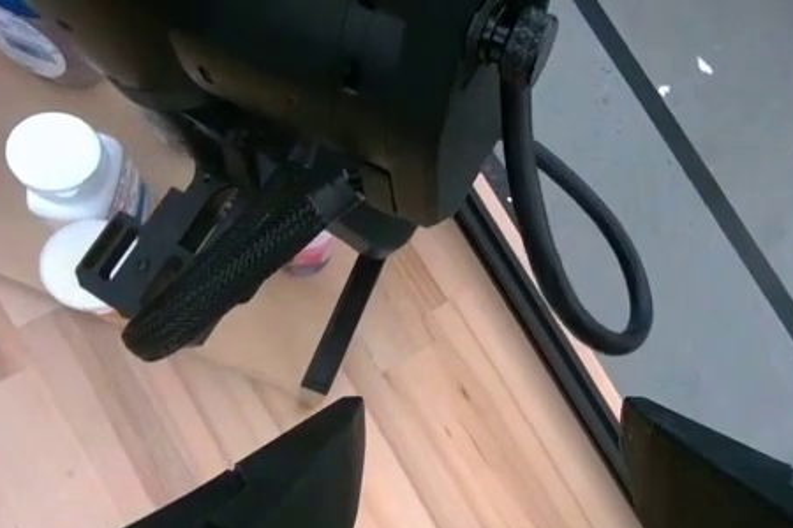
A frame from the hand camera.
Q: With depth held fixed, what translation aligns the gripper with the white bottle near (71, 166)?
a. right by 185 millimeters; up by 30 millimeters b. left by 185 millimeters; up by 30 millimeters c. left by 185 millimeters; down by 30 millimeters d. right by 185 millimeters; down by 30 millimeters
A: b
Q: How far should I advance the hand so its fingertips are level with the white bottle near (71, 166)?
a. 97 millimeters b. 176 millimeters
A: b
